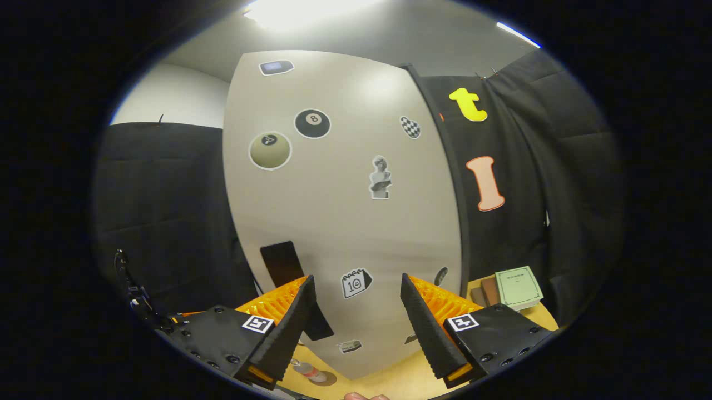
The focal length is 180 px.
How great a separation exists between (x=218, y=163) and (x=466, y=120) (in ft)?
4.43

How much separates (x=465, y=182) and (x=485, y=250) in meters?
0.42

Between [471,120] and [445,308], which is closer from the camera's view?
[445,308]

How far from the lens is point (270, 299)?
9.4 cm

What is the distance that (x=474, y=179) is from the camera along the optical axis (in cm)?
75.1

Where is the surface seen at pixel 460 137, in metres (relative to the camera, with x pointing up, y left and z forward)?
(0.408, -0.563, 0.771)

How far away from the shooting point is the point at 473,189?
75.0cm

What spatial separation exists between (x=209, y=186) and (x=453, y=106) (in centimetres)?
141.1

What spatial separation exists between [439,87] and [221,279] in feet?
5.79

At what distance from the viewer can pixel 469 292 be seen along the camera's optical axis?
59.3 cm

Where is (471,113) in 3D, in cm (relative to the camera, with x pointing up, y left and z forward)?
(61.6, -68.9, 75.9)

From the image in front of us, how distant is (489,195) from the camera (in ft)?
2.39

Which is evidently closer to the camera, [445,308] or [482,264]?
[445,308]

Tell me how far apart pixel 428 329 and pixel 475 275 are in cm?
95.8

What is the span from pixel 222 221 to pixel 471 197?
1.20m

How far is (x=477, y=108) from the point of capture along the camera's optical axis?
29.52 inches

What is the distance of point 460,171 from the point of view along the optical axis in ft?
2.51

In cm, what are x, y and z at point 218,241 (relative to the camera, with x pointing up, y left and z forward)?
(-19.9, 65.0, 63.2)

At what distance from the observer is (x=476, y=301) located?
19.64 inches

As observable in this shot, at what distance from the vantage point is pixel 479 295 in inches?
20.68
